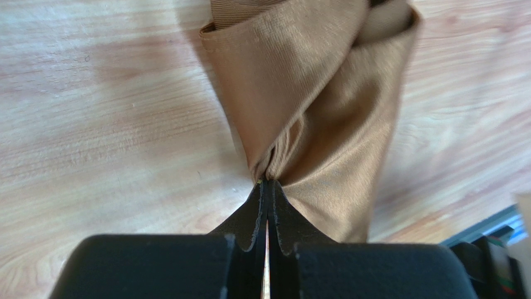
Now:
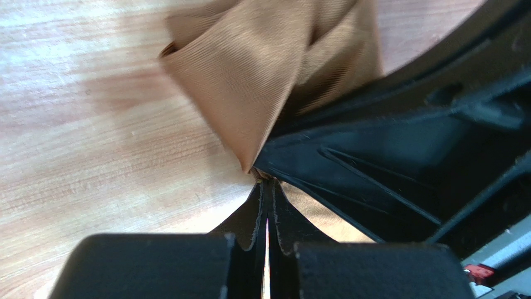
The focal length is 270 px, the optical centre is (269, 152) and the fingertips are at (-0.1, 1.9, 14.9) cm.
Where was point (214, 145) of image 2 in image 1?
[217, 121]
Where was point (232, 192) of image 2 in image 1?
[234, 173]
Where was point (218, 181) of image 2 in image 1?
[220, 160]
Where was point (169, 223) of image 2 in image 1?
[171, 200]
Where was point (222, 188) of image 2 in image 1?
[224, 166]
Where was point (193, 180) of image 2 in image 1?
[195, 157]
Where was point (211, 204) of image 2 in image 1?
[213, 182]
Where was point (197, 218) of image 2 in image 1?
[199, 196]
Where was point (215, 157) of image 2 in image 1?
[218, 134]
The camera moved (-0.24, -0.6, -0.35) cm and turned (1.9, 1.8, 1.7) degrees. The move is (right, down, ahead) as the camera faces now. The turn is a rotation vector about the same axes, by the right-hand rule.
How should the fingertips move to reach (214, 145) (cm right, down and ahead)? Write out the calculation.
Match in image 1: (217, 121)
Lens distortion: small
Without the rotation = (217, 121) rotated by (-1.9, -1.8, -1.7) degrees = (208, 132)
Disparity in y = 132 − 145 = -13 px
Pixels from centre = 132 − 152 = -20 px
Depth = (focal length × move down − pixels from centre × move ahead) / disparity = (270 × (-0.6) − (-20) × (-0.35)) / (-13) = (-162 − 7) / (-13) = -169 / (-13) = 13.0 cm
Right of the camera = (x − centre x) × depth / focal length = (214 − 269) × 13.0 / 270 = -2.6 cm
Down from the camera = (y − centre y) × depth / focal length = (145 − 152) × 13.0 / 270 = -0.3 cm
Offset = (right, down, depth) − fingertips = (-2.6, -0.3, 13.0) − (-0.1, 1.9, 14.9) = (-2.5, -2.2, -1.9) cm
Between the fingers? no
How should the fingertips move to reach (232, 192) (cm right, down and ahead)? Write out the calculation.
Match in image 1: (234, 173)
Lens distortion: small
Without the rotation = (234, 173) rotated by (-1.9, -1.8, -1.7) degrees = (226, 183)
Disparity in y = 183 − 192 = -9 px, too small to triangulate
Depth by eye ≈ 14.9 cm
Right of the camera = (x − centre x) × depth / focal length = (232 − 269) × 14.9 / 270 = -2.0 cm
Down from the camera = (y − centre y) × depth / focal length = (192 − 152) × 14.9 / 270 = 2.2 cm
Offset = (right, down, depth) − fingertips = (-2.0, 2.2, 14.9) − (-0.1, 1.9, 14.9) = (-1.9, 0.3, 0.0) cm
Between the fingers? yes
